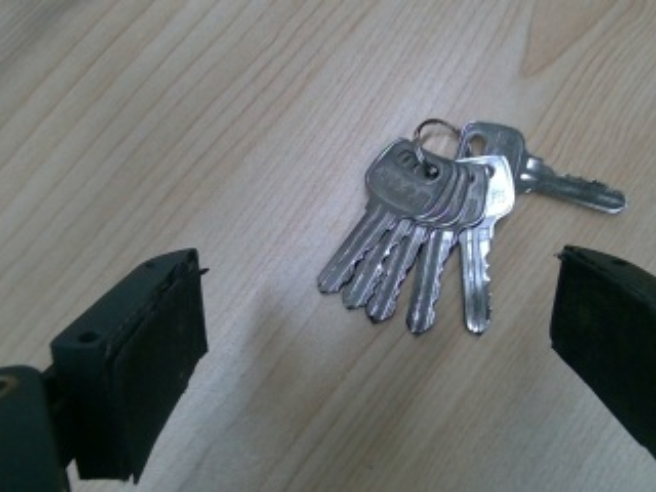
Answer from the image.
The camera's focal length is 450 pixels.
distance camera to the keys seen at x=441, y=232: 12.9 centimeters
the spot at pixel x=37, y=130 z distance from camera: 14.9 centimeters
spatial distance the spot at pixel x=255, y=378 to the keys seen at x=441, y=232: 6.8 centimeters
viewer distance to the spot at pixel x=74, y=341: 6.3 centimeters
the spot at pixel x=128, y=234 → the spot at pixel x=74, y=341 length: 8.3 centimeters
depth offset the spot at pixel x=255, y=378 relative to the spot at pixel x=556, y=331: 3.1 centimeters
